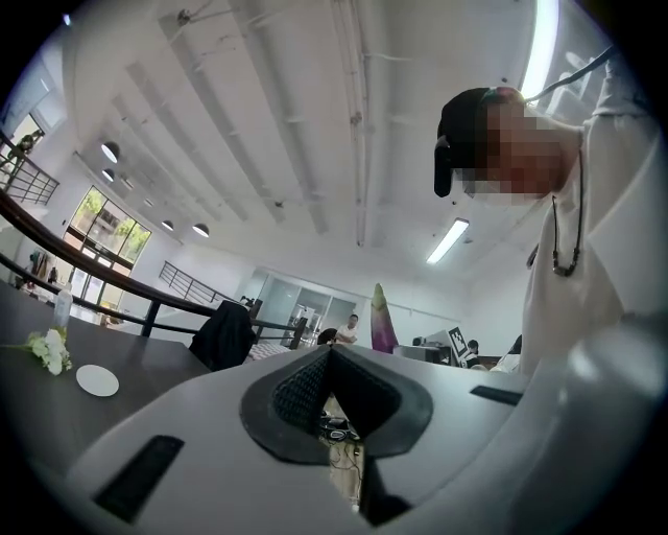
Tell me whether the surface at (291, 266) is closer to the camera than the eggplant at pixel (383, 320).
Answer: no
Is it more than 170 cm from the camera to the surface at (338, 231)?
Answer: yes
